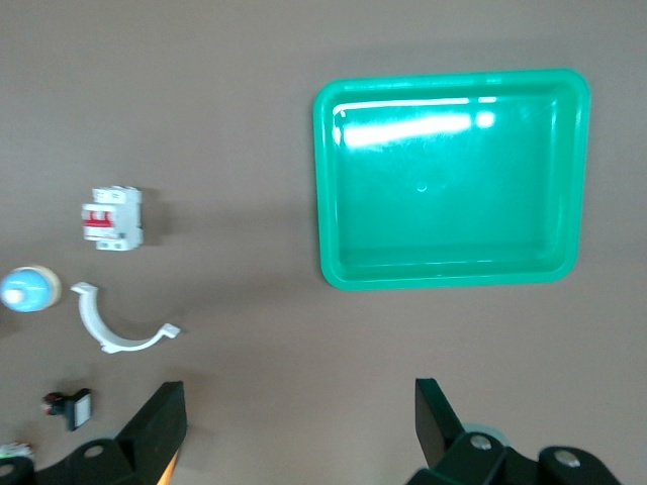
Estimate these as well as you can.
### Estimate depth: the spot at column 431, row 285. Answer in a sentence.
The camera is 51.5 cm from the spot at column 431, row 285.

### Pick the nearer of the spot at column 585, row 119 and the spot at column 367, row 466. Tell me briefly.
the spot at column 585, row 119

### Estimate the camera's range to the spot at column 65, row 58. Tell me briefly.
Roughly 48.8 cm.

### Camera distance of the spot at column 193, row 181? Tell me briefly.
Close to 51.7 cm.

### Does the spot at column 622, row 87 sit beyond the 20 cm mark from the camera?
Yep.

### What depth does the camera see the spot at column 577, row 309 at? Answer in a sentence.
It's 54.2 cm away.

